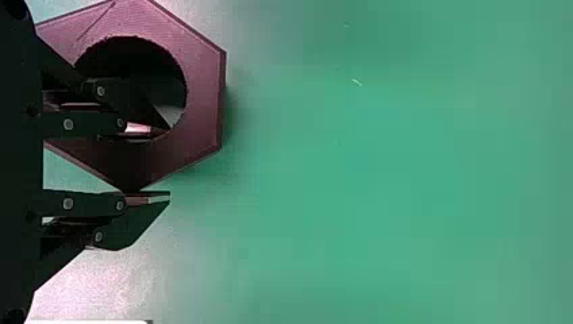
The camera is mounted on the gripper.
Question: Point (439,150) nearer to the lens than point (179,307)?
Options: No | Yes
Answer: No

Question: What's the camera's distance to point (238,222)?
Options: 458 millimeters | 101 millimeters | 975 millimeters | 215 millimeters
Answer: 215 millimeters

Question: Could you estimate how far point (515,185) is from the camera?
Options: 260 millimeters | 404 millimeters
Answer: 260 millimeters

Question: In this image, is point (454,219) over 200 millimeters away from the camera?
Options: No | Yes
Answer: Yes

